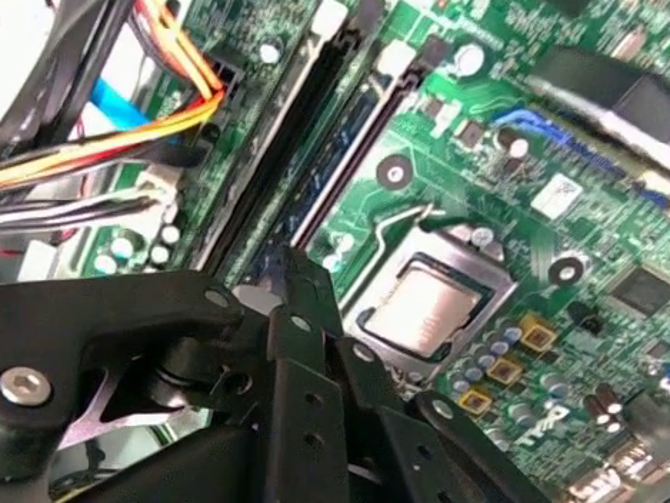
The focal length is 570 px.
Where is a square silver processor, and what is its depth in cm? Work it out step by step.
Pixel: (430, 305)
Opposite edges: (397, 345), (450, 279)
Apparent span = sqrt((450 - 397)**2 + (345 - 279)**2) = 85 px
Physical span ~ 3.2 cm
Depth = focal length * physical span / apparent span = 570 * 3.2 / 85 = 21.5 cm
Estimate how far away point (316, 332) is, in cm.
12.9
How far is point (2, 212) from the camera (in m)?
0.145
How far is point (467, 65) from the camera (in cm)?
16.6
